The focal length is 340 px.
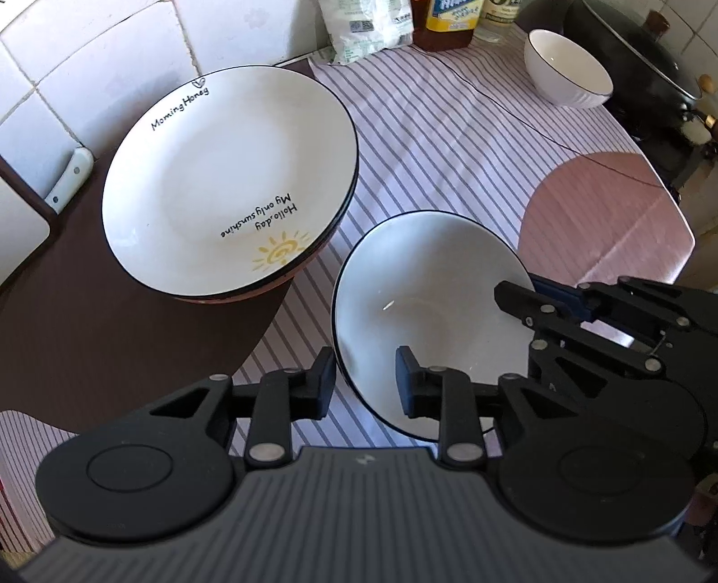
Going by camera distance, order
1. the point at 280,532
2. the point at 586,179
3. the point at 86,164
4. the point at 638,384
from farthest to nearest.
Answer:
the point at 586,179 > the point at 86,164 > the point at 638,384 > the point at 280,532

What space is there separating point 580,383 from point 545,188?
23.6 cm

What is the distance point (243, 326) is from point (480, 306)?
163 mm

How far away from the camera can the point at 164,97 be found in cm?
22.2

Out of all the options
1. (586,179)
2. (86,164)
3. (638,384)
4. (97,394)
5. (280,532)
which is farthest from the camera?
(586,179)

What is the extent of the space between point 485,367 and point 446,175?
170 mm

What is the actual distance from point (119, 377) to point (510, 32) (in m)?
0.629

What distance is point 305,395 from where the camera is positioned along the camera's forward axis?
98 mm

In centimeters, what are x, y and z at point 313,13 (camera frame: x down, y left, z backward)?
(-29.5, 5.0, -26.5)

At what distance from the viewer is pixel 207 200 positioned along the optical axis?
0.232 meters

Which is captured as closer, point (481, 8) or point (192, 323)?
point (192, 323)

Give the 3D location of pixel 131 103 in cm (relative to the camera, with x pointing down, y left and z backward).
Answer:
(-19.0, 23.5, -24.6)

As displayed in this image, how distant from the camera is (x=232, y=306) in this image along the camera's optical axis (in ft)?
0.779

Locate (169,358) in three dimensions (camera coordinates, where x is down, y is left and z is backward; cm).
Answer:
(5.3, 14.5, -22.6)

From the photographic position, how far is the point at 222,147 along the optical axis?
0.243 m

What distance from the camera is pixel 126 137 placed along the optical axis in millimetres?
211

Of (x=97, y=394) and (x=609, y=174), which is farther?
(x=609, y=174)

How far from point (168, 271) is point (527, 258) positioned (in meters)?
0.275

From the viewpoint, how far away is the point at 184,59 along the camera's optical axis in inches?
9.47

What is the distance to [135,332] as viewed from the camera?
0.748 feet

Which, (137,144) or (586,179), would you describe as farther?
(586,179)

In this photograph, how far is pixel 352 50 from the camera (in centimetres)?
28.5

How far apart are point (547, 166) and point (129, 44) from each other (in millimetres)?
423
